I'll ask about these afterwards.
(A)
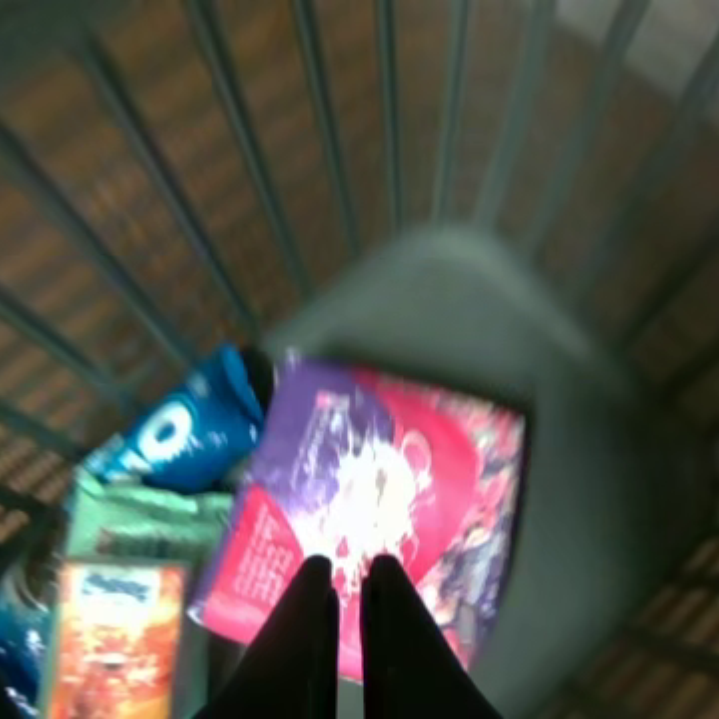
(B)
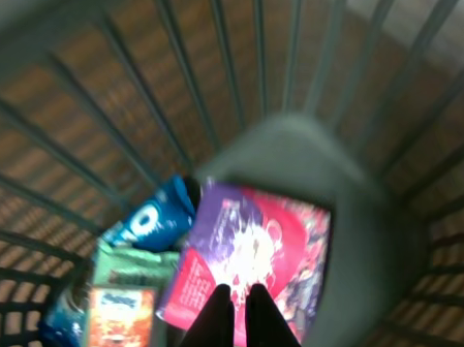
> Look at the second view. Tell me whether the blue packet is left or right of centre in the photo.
left
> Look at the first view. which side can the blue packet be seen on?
left
